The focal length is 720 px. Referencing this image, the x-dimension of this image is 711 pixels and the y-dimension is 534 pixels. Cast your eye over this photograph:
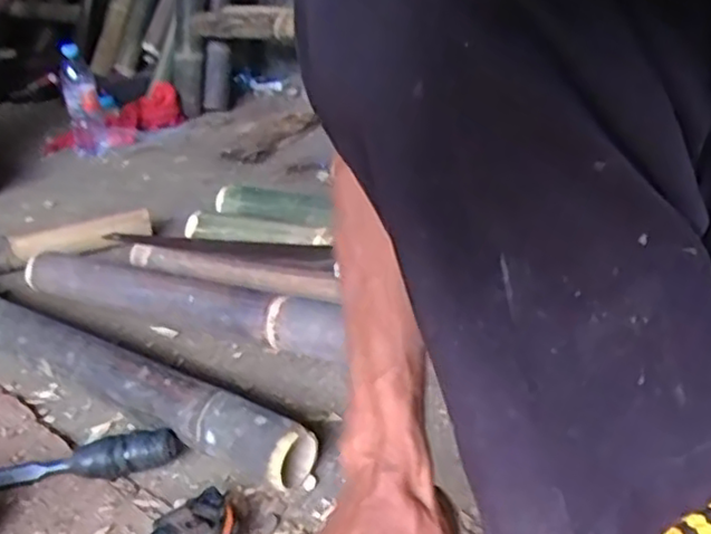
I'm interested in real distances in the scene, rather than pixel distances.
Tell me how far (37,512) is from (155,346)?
263mm

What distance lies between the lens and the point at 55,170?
136.2cm

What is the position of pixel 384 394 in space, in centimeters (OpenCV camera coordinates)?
(1.5, 6.7, 38.0)

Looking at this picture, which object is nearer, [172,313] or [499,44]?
[499,44]

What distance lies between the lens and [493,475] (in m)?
0.24

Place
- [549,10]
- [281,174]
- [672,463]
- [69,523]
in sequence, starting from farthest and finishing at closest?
[281,174] → [69,523] → [672,463] → [549,10]

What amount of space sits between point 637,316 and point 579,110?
3.03 inches

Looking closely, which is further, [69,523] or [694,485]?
[69,523]

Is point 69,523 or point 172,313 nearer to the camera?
point 69,523

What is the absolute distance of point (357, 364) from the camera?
1.284 feet

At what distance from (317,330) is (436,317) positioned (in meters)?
0.53

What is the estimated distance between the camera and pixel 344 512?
14.34 inches

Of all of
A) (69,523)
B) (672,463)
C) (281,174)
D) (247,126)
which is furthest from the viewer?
(247,126)

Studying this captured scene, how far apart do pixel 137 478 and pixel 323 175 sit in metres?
0.71

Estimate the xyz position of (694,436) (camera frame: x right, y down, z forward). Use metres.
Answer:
(0.127, 0.063, 0.278)

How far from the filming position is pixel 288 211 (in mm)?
999

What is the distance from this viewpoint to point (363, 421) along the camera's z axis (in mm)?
384

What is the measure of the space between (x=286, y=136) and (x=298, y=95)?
29.9 centimetres

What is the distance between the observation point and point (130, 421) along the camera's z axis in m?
0.70

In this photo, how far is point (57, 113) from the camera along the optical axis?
61.73 inches

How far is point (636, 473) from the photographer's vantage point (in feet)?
0.89

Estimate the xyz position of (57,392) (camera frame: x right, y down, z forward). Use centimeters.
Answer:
(-31.3, 13.2, 74.6)

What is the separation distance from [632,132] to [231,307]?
62.2 centimetres
